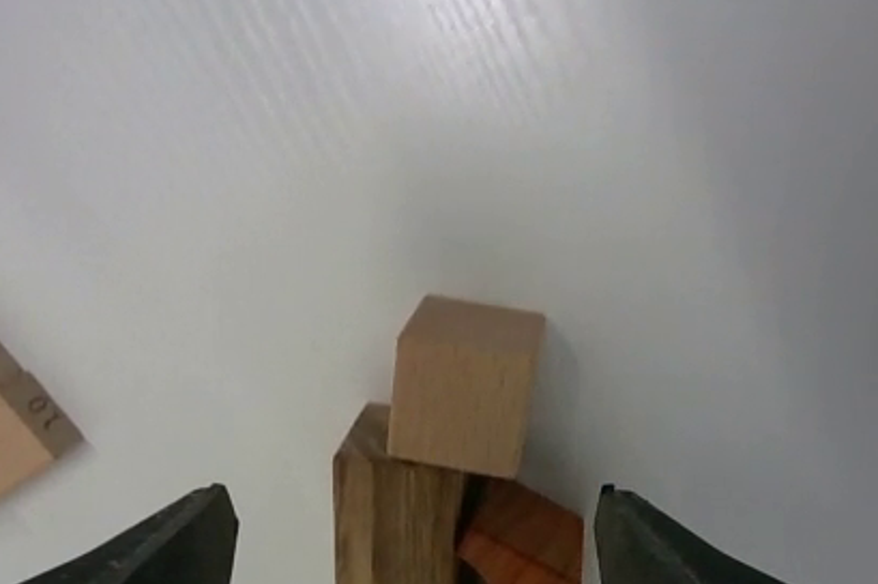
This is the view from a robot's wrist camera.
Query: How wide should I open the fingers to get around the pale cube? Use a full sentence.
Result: A grasp on the pale cube requires a jaw opening of about 0.030 metres.
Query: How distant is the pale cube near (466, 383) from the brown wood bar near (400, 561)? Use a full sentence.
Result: The distance of the brown wood bar from the pale cube is about 0.050 metres.
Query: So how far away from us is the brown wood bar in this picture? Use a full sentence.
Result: The estimated depth of the brown wood bar from the camera is 0.203 metres.
